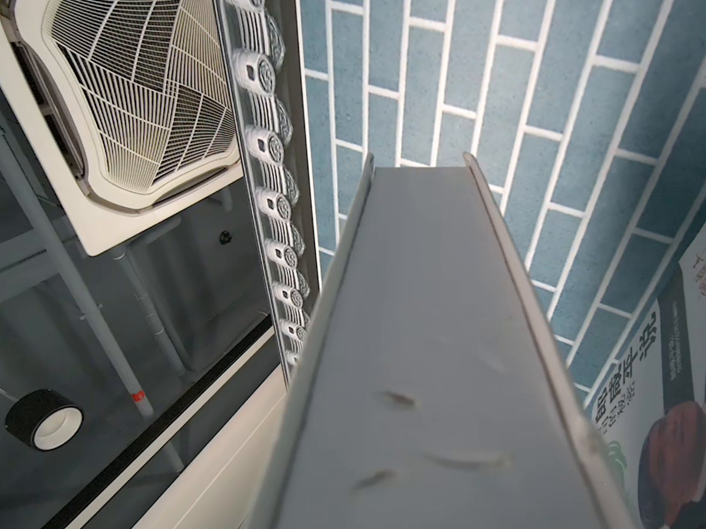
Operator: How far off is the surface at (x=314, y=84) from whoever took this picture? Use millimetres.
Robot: Approximately 463 mm
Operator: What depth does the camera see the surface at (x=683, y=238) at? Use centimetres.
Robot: Approximately 32.2 cm
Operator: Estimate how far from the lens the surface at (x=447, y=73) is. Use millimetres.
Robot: Approximately 375 mm
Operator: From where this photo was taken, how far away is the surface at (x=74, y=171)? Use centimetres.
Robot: Approximately 151.7 cm
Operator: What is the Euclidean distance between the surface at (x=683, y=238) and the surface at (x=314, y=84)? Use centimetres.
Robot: Approximately 40.7 cm
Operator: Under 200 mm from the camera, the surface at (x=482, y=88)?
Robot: Nope
